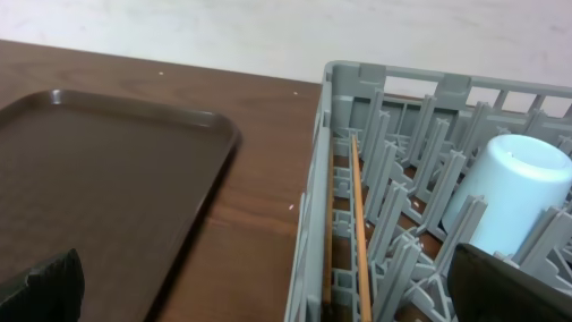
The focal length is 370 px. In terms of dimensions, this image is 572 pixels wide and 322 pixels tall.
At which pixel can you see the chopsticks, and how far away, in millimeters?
[359,223], 327 millimeters

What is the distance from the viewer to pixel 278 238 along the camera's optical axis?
1.092 feet

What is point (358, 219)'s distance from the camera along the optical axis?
1.091 ft

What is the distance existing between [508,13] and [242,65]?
398 millimetres

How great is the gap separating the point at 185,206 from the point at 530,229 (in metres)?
0.283

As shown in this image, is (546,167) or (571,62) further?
(571,62)

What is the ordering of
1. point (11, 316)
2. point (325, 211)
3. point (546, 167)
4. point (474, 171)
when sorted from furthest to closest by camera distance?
point (474, 171) > point (546, 167) > point (325, 211) > point (11, 316)

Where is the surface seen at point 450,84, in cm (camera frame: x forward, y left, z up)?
(43.1, -18.9, 8.9)

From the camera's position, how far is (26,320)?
0.072m

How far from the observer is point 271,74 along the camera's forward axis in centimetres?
61.7

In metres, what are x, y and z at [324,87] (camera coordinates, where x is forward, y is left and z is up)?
(0.374, -0.039, 0.075)

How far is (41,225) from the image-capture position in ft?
1.028

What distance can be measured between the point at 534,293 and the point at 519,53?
0.592 metres

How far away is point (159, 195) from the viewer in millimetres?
360

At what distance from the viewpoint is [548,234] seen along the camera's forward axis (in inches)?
10.40

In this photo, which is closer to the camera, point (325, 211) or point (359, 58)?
point (325, 211)

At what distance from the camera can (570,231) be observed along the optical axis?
1.067 feet

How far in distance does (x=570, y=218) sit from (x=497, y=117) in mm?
196
